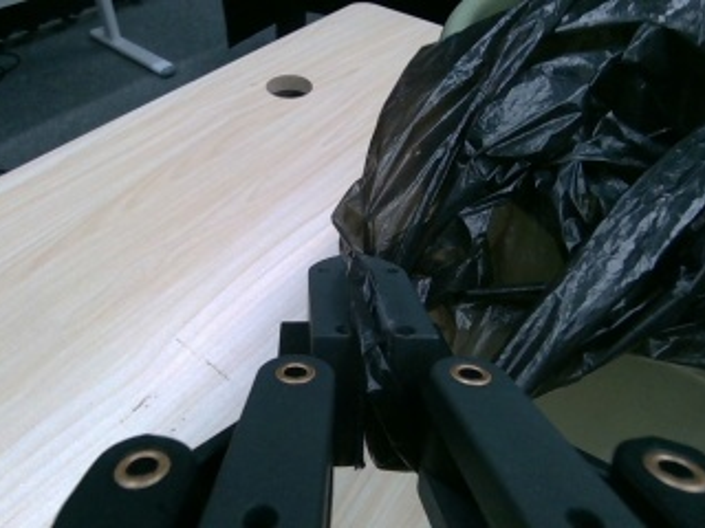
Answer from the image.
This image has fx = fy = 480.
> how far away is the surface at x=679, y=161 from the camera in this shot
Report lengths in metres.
Around 0.109 m
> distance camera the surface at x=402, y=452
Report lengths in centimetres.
Around 8.0 cm
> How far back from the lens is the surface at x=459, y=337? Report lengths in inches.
Around 5.2 in
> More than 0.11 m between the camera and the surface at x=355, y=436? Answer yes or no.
No
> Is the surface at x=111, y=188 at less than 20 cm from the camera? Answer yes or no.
No
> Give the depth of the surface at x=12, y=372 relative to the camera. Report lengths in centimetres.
Around 27.0 cm
